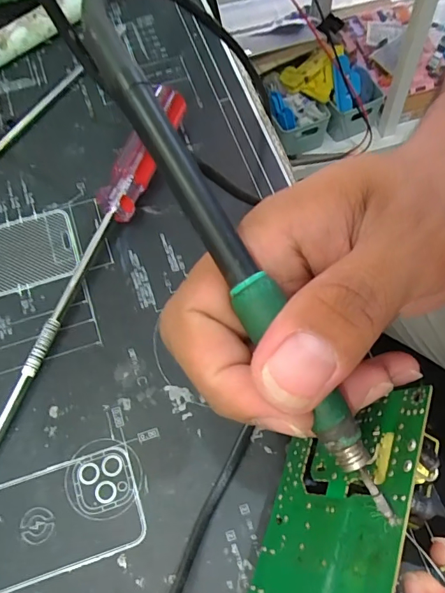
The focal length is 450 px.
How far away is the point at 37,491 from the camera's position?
0.198m

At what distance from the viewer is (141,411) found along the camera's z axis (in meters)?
0.213

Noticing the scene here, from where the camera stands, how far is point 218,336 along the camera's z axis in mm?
123

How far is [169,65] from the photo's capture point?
1.088 feet

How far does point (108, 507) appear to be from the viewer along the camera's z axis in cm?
19.1

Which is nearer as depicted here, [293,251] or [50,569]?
[293,251]

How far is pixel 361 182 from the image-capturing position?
13.6 cm

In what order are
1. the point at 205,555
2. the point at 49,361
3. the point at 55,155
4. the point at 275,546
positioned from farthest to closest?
the point at 55,155 > the point at 49,361 > the point at 205,555 > the point at 275,546

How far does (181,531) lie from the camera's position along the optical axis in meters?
0.183

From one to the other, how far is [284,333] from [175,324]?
33 millimetres

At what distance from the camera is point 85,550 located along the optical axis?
0.182m

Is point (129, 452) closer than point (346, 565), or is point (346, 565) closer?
point (346, 565)

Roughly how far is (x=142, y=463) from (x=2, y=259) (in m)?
0.142

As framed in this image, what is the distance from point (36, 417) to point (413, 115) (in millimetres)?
993

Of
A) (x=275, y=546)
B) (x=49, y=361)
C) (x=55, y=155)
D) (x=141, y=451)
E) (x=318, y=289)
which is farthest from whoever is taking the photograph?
(x=55, y=155)

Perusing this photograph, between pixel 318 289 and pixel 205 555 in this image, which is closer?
pixel 318 289

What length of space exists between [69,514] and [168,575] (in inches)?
2.07

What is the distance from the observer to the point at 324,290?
0.112 meters

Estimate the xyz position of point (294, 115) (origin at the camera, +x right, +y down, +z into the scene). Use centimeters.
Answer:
(14.0, -32.4, 90.3)

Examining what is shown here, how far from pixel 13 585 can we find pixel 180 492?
0.260ft

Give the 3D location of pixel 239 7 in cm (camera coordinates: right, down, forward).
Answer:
(3.0, -40.9, 74.5)

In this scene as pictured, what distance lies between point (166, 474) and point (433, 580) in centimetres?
12.0

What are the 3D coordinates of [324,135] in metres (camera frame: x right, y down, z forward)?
(0.201, -0.298, 0.922)
